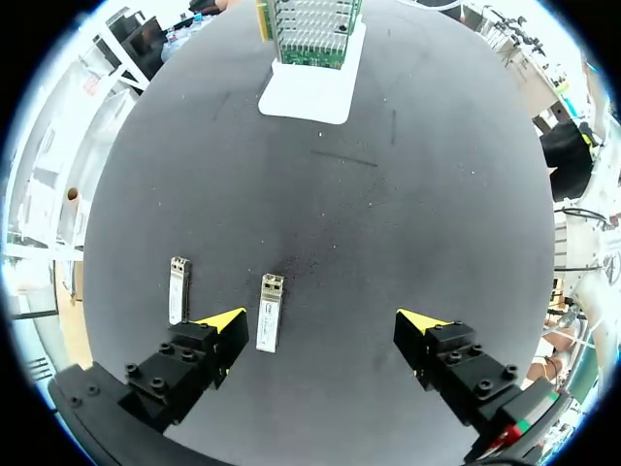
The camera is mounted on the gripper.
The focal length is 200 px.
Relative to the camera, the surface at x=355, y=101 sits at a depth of 15.8 cm.
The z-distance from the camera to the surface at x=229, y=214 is 14.2 cm.
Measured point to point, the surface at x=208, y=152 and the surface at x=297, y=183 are 8.7 cm apart.
